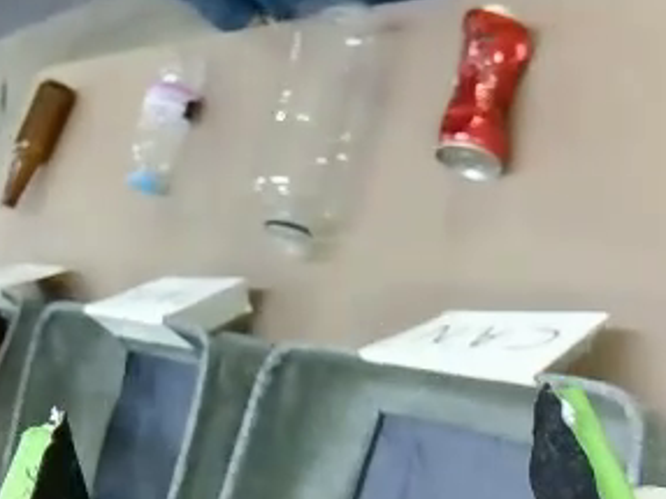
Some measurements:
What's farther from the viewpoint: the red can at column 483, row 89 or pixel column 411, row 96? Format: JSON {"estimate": "pixel column 411, row 96"}
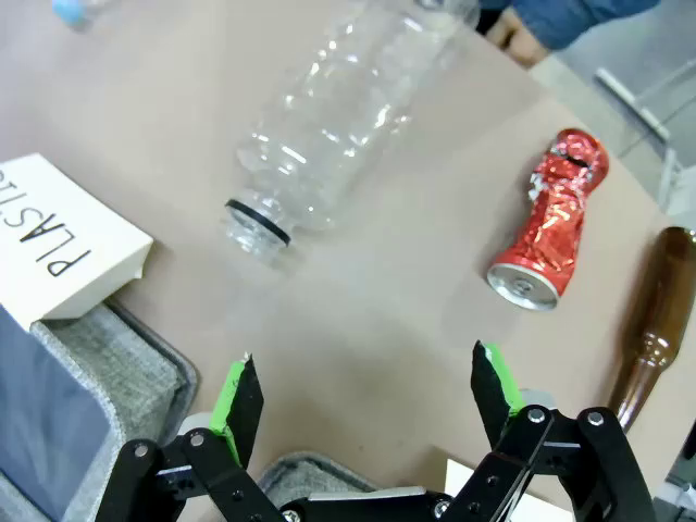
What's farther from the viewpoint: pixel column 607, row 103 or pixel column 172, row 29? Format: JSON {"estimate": "pixel column 607, row 103"}
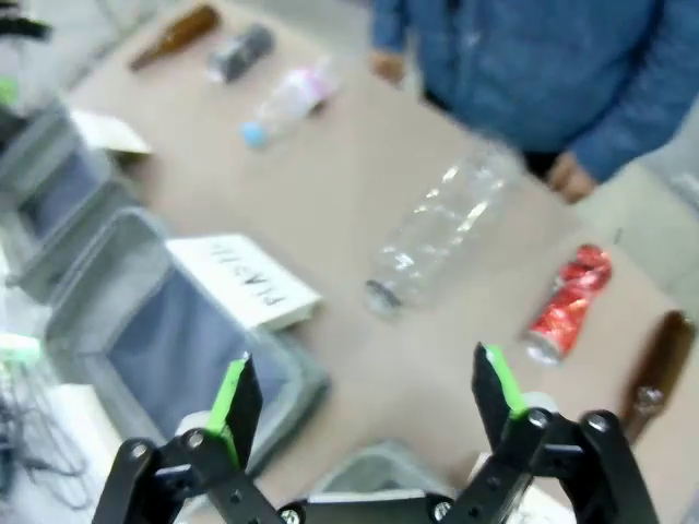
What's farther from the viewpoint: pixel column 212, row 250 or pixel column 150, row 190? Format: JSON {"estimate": "pixel column 150, row 190"}
